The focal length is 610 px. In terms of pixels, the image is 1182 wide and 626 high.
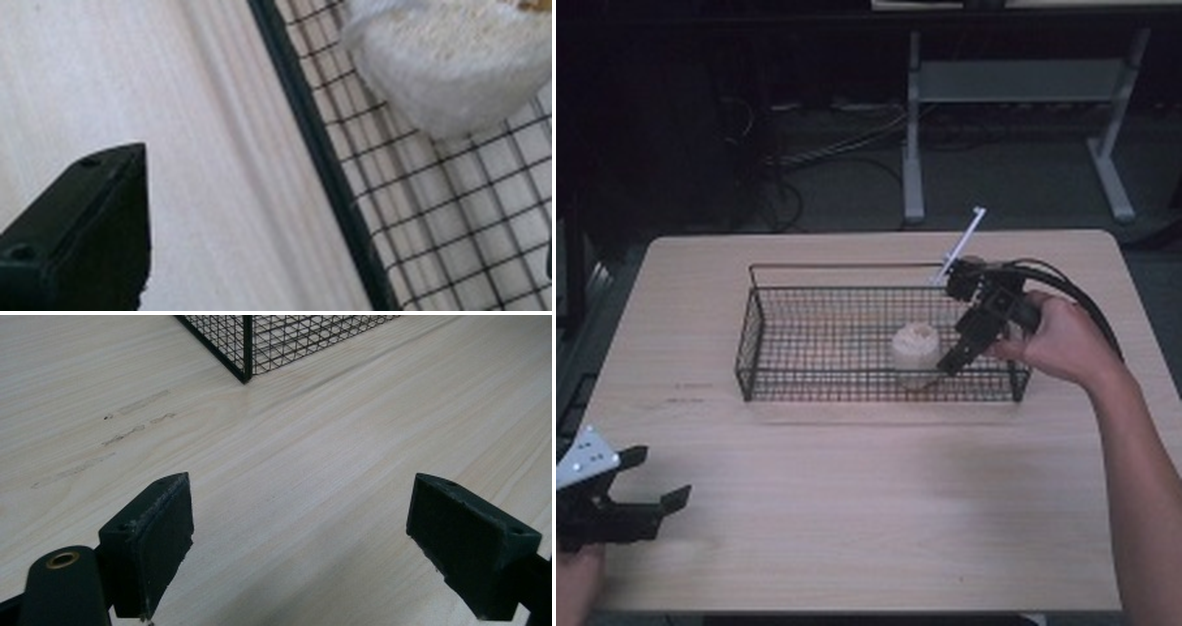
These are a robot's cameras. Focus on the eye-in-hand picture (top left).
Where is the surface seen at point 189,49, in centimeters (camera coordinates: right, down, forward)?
(-3.2, -3.9, 22.4)

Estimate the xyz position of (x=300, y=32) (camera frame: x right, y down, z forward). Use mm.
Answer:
(9, -44, 218)

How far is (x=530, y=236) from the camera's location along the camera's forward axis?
203mm

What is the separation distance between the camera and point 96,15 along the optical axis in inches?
9.06

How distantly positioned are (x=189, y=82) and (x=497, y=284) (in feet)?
0.423

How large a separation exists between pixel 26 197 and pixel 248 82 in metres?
0.095

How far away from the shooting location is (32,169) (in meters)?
0.233

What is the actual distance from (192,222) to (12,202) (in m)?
0.071

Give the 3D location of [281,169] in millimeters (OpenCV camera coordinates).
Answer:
(2, 5, 218)

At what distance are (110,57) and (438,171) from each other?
0.416 ft

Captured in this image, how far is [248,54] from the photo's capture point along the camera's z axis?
22.1cm

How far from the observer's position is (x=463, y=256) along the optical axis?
0.678 feet

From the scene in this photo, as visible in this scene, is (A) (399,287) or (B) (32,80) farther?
(B) (32,80)

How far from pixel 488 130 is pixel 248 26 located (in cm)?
9.3

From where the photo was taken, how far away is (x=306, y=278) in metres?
0.216

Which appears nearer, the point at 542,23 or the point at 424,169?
the point at 542,23

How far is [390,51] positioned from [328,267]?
10.6 centimetres

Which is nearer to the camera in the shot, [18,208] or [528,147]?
[528,147]

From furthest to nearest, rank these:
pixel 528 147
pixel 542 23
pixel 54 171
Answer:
1. pixel 54 171
2. pixel 528 147
3. pixel 542 23

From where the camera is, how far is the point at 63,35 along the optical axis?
0.232 metres

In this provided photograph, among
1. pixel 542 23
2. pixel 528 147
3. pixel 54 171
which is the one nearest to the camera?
pixel 542 23

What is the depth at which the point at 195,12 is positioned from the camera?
0.736ft

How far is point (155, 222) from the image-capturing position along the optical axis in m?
0.225
